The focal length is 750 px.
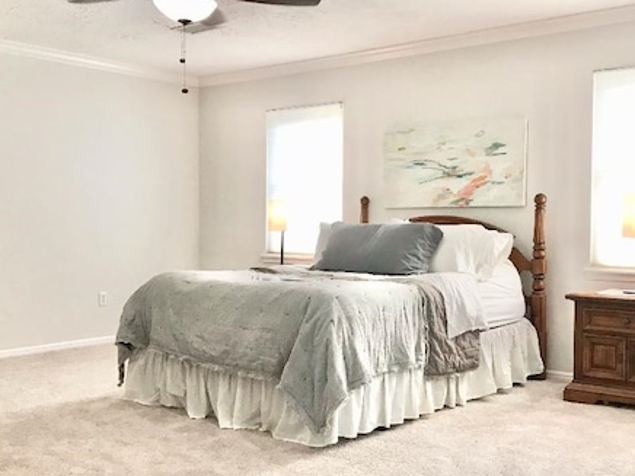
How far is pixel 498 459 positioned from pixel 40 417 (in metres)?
2.41

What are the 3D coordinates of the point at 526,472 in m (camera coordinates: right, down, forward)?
(0.87, 0.98, 3.06)

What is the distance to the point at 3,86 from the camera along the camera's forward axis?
233 inches

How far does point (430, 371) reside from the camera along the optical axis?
159 inches

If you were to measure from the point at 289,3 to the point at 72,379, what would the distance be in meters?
2.88

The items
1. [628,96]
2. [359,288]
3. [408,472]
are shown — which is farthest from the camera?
[628,96]

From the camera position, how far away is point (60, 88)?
627 cm

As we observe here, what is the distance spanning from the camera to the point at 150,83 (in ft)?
22.8

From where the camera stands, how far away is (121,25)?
211 inches

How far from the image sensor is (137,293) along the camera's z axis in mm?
4456

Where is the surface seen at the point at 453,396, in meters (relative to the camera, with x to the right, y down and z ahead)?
(0.78, 0.91, 4.22)

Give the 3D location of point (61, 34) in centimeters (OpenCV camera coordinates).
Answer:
(-187, -149, 565)

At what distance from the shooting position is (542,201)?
4984 mm

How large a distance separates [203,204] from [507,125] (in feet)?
10.9

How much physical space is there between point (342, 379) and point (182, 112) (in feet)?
14.9

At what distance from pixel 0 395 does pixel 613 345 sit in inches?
143

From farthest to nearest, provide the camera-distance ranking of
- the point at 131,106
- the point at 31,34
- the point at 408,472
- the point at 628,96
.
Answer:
the point at 131,106
the point at 31,34
the point at 628,96
the point at 408,472

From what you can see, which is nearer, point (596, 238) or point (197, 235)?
point (596, 238)

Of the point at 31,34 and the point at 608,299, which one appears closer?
the point at 608,299

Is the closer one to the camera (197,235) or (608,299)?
(608,299)

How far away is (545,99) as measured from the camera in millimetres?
5081

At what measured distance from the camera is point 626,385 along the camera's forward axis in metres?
4.12

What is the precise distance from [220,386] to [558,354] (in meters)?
2.41
